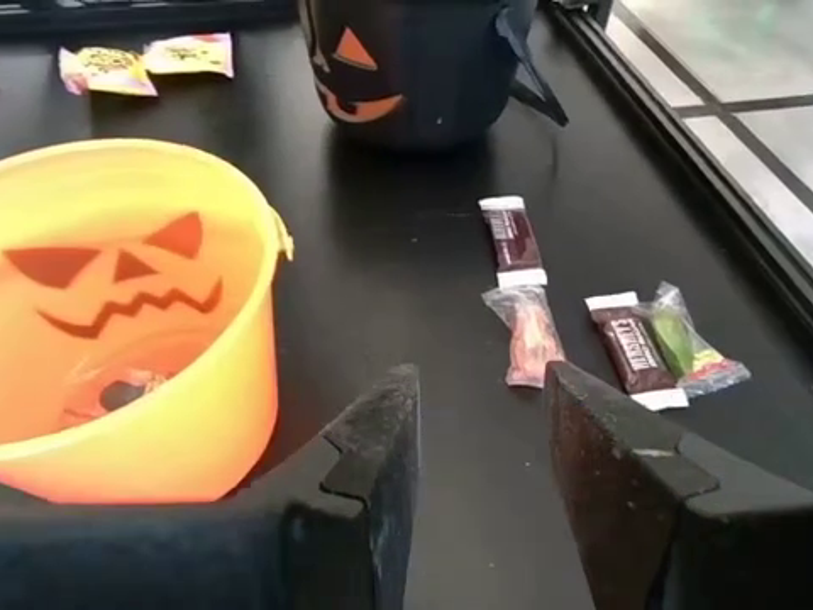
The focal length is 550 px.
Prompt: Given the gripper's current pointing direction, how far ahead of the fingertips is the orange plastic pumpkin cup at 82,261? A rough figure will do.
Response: 16 cm in the pointing direction.

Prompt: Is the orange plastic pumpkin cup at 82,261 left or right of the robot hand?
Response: The orange plastic pumpkin cup at 82,261? left.

